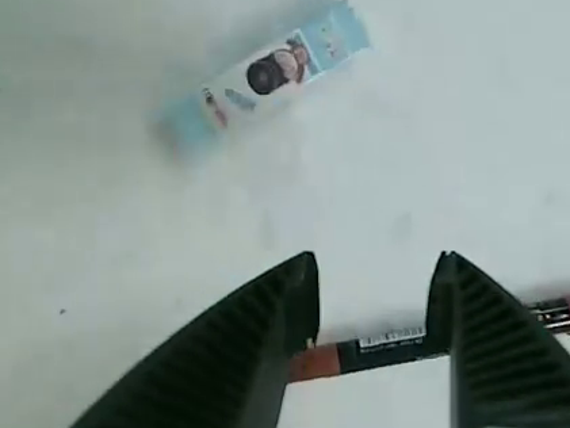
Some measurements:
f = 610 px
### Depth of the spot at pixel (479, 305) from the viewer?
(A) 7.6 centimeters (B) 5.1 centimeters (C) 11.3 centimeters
C

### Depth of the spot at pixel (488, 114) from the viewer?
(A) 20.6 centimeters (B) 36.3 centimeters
A

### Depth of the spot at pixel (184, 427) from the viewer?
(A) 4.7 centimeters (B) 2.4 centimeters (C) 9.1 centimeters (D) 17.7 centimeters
C

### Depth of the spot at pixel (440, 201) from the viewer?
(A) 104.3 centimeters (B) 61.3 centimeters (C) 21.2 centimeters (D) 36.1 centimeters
C

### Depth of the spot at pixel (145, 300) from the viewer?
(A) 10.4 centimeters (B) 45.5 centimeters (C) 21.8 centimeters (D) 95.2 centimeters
C

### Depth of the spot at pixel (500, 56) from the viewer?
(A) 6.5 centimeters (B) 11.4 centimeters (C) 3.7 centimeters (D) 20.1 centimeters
D

